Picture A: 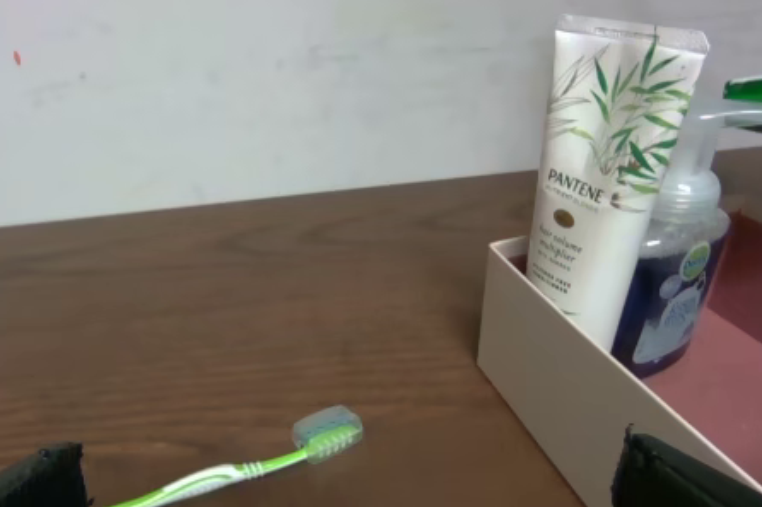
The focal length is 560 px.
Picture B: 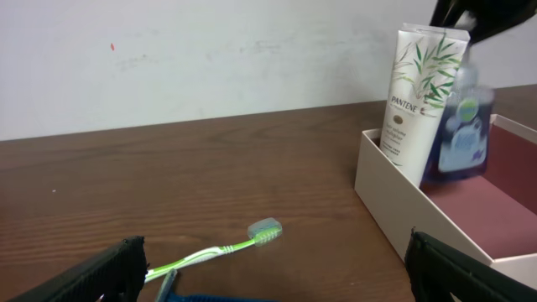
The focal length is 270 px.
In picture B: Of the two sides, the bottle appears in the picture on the right.
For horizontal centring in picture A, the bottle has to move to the left.
